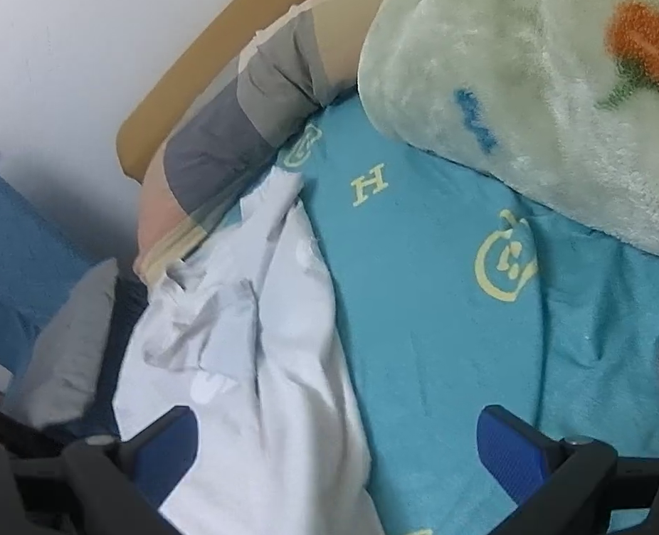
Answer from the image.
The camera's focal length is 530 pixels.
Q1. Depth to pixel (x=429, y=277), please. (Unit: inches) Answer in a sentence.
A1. Pixel (x=429, y=277) has a depth from the camera of 15.3 inches.

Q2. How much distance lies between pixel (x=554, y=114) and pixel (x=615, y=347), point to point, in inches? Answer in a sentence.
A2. The distance separating pixel (x=554, y=114) and pixel (x=615, y=347) is roughly 5.4 inches.

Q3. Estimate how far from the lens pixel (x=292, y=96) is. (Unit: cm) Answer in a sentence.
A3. From the viewpoint of this photo, pixel (x=292, y=96) is 69.3 centimeters away.

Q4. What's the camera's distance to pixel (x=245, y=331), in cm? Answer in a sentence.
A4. Along the camera's viewing axis, pixel (x=245, y=331) is 46.8 centimeters out.

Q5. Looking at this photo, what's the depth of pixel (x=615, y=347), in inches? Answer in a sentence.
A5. Relative to the camera, pixel (x=615, y=347) sits at a depth of 10.2 inches.

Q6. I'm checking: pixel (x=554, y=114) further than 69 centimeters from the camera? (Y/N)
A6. N.

